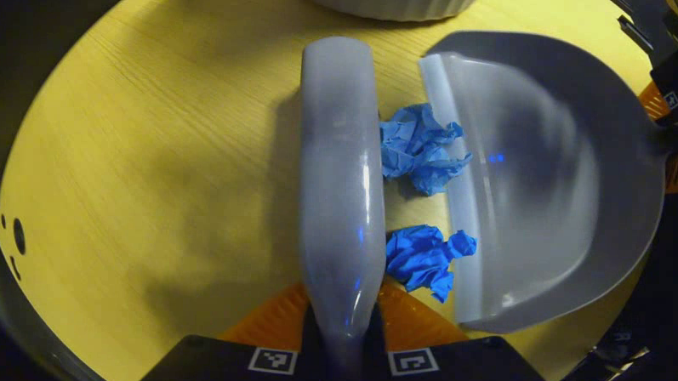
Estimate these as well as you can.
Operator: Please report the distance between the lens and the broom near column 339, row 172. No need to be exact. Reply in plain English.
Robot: About 4 inches from the camera.
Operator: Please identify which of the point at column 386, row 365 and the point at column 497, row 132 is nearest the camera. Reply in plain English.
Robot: It looks like the point at column 386, row 365 is nearer.
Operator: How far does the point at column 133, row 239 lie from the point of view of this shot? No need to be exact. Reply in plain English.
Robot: It's roughly 6 inches from the lens.
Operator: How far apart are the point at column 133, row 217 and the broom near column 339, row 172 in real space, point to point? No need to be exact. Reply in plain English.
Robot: They're about 6 inches apart.
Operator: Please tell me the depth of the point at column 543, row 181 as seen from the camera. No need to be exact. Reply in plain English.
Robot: Its depth is about 6 inches.
